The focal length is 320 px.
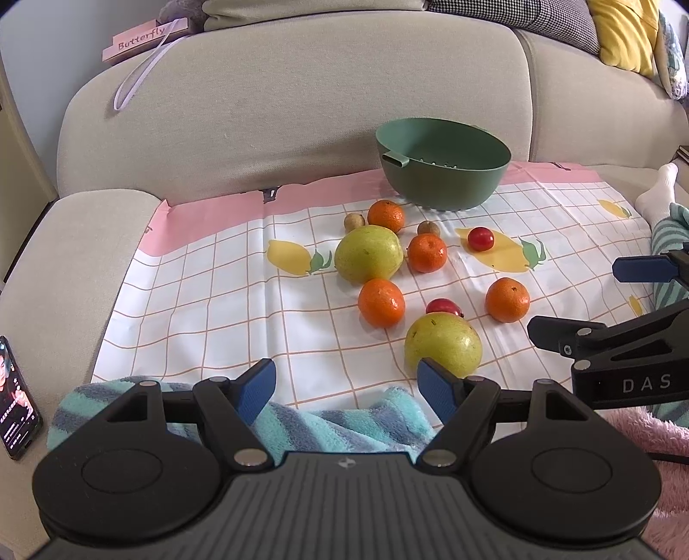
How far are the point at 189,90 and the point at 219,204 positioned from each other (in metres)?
0.208

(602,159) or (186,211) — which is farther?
(602,159)

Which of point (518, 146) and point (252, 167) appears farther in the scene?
point (518, 146)

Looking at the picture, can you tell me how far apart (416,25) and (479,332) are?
520mm

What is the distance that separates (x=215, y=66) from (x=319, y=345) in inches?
18.25

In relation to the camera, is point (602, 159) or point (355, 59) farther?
point (602, 159)

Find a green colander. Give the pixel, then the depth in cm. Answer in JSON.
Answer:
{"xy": [444, 172], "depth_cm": 33.6}

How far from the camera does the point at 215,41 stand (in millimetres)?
385

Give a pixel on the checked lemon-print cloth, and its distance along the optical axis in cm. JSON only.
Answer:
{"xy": [194, 293], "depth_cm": 35.8}

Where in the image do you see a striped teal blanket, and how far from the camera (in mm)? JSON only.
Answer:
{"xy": [327, 424], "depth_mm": 226}

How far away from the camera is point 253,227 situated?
41.3 cm

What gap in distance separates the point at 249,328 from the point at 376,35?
0.497 metres

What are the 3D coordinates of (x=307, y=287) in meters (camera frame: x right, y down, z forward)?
(-0.042, -0.001, 0.345)

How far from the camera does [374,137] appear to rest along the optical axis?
498 mm

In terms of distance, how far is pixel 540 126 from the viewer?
525 mm

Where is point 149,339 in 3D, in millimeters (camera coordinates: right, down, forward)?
(-225, 60, 314)

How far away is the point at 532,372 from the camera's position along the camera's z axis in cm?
27.0

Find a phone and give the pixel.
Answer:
(15, 399)

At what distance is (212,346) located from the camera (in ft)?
0.984

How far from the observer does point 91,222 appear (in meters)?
0.386

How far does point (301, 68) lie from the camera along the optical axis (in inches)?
16.65
